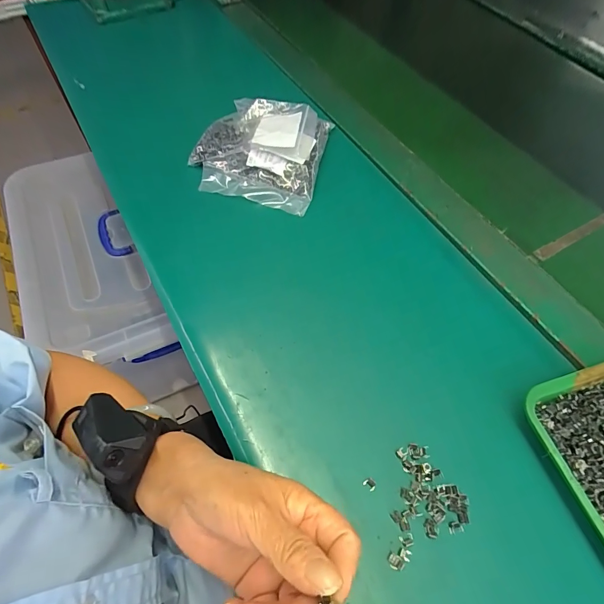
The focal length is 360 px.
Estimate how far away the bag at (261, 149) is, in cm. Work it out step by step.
Edge pixels: (193, 147), (316, 178)
Physical span ≈ 15.4 cm
Apparent span = √((316 - 193)² + (178 - 147)²) = 127 px
Distance = focal length × physical span / apparent span = 360 × 15.4 / 127 = 43.7 cm
